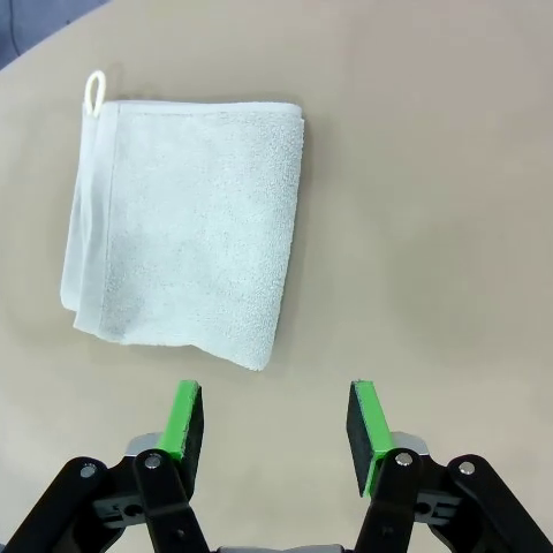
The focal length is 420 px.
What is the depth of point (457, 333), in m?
0.278
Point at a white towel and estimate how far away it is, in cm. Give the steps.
Location: (187, 195)
Opposite edges: (165, 345), (197, 104)
Size in the image = sqrt((197 - 165)^2 + (345 - 104)^2) = 243 px
Actual size ≈ 17.9 cm
Depth = focal length * actual size / size in the image = 420 * 17.9 / 243 = 30.9 cm
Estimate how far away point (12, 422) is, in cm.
41.6
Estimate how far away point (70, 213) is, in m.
0.327
